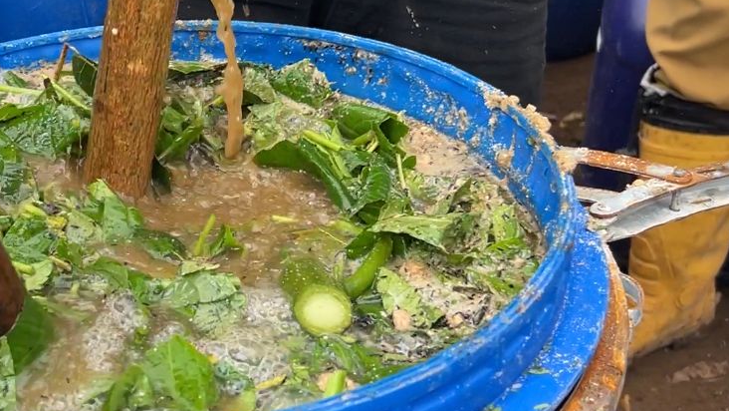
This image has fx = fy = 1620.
- At what distance from the camera does the yellow rubber boot seen at 682,242 appear (metres)?
- 2.0 meters
- How far does the camera sit from the spot at pixel 99,241 (metres)?
- 1.3 meters
- Find the depth of the spot at pixel 401,71. Give it in metres.
- 1.4 meters
- how far away is the spot at pixel 274,98 from the camera in this shot
Give it in metres.
- 1.4 meters
- how far away is the spot at pixel 428,22 from the camera in this shot
Give it in metres.
- 1.6 meters
